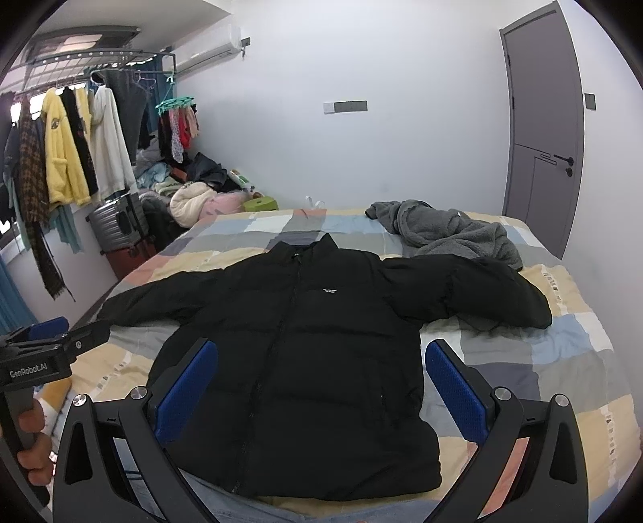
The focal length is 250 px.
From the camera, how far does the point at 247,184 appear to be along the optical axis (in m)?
2.073

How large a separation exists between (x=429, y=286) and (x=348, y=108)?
1.703 meters

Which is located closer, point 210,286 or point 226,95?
point 210,286

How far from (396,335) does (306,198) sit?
5.972 ft

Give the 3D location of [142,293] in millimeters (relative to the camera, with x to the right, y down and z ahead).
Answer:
(-541, 76, 612)

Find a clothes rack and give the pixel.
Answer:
(127, 53)

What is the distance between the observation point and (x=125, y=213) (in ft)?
4.663

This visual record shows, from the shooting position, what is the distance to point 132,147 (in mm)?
1067

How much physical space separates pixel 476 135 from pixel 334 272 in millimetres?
1816

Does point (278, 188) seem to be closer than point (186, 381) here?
No

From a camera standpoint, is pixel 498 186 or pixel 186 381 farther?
pixel 498 186

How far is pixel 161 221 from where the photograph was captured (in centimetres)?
172.2

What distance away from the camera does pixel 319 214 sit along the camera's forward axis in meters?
1.138

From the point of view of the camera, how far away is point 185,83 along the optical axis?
1.608m

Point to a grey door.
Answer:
[542,133]

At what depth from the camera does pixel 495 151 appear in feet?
4.854

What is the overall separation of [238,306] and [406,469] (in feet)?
1.666

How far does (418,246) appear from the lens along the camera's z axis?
29.91 inches

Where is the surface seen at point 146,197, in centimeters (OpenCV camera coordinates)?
(-145.4, -60.0, 165.6)
